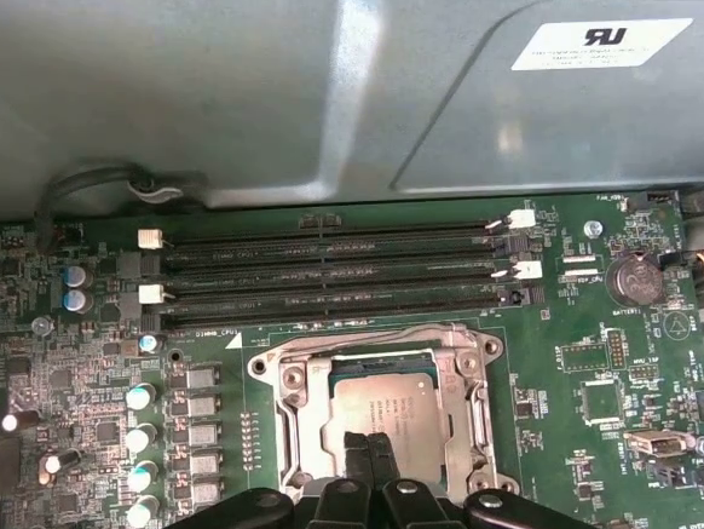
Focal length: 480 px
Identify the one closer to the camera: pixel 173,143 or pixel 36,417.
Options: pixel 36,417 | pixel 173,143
pixel 173,143
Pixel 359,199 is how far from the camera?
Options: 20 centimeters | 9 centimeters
20 centimeters
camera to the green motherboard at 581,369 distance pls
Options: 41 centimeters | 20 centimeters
20 centimeters
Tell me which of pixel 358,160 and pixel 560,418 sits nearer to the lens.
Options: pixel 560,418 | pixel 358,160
pixel 358,160
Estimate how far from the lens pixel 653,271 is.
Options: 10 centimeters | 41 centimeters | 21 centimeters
21 centimeters
